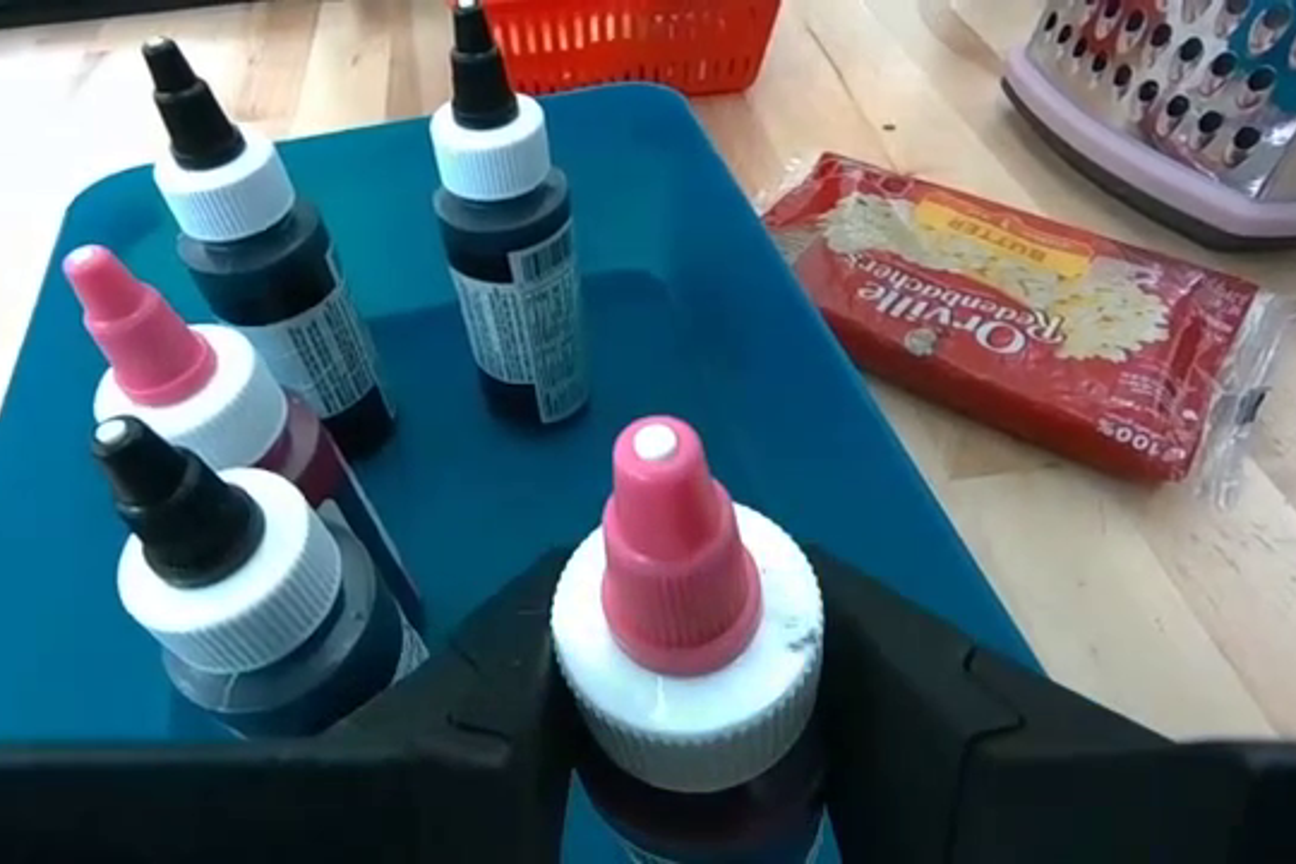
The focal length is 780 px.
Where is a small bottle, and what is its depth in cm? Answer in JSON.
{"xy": [690, 613], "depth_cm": 7.0}
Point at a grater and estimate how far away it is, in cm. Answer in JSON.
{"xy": [1201, 99], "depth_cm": 26.6}
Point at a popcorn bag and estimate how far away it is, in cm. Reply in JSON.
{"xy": [1100, 346], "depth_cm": 23.6}
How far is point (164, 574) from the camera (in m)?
0.10
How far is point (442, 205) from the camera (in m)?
0.19
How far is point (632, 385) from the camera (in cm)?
25.7
